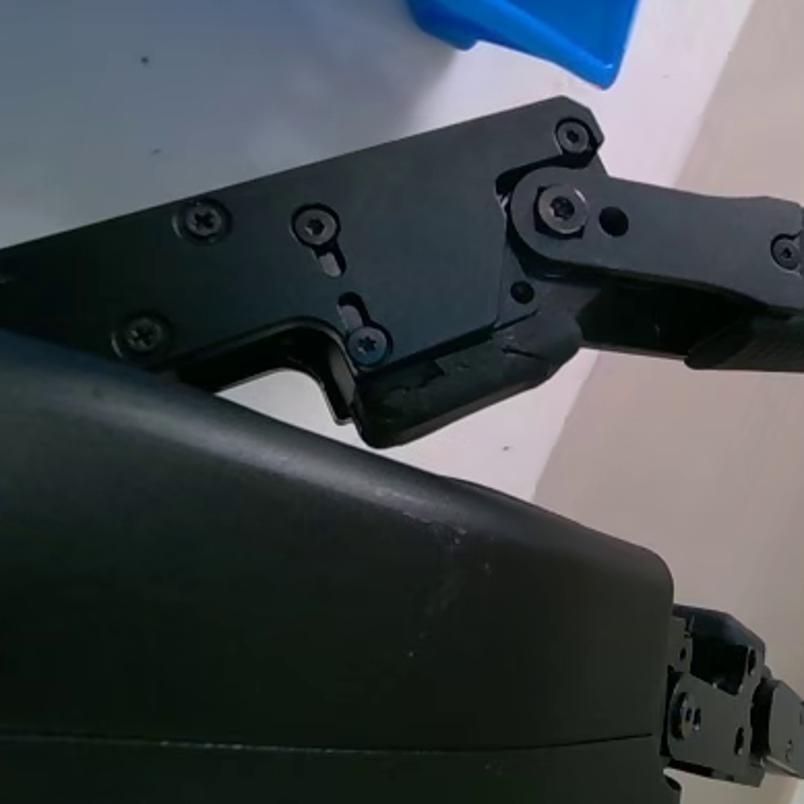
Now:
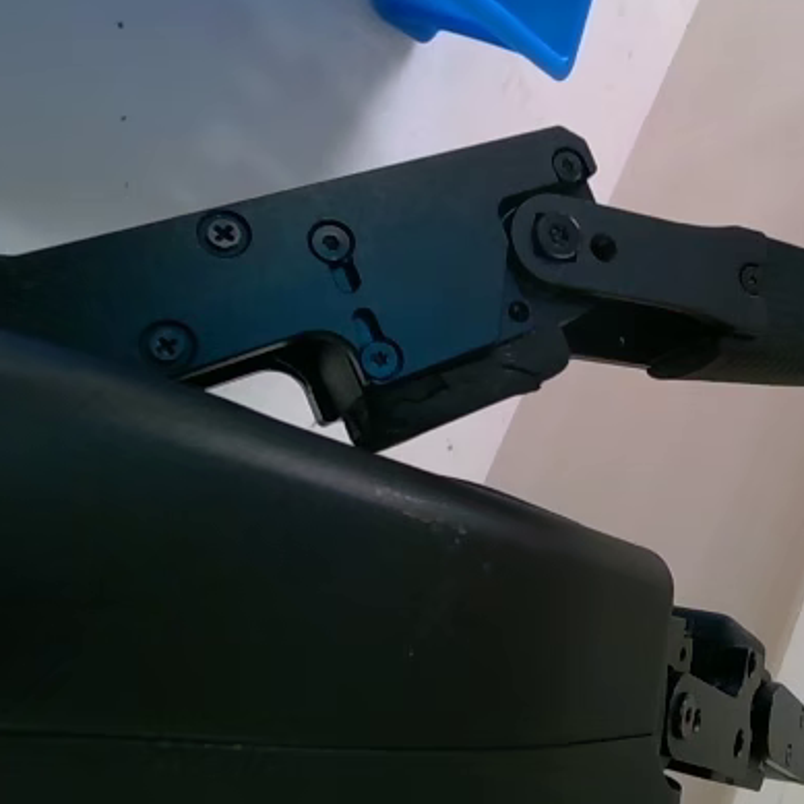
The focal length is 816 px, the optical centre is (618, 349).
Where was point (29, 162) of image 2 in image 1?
[63, 203]
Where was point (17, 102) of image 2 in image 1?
[48, 144]
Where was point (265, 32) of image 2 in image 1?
[299, 53]
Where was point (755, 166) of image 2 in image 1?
out of view
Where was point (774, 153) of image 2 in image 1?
out of view
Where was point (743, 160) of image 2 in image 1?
out of view
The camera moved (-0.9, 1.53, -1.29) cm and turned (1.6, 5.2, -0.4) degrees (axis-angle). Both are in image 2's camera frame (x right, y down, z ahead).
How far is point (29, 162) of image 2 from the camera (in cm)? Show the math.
In image 1: (63, 203)
Lens distortion: too large to triangulate
Estimated depth ≈ 20.8 cm
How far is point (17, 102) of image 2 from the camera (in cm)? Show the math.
In image 1: (48, 144)
Lens distortion: too large to triangulate
Estimated depth ≈ 20.1 cm
